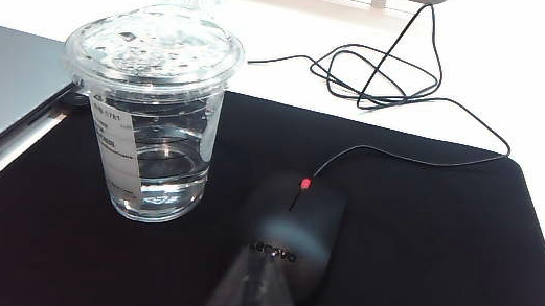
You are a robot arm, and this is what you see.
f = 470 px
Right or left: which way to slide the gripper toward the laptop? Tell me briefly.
Left, I think.
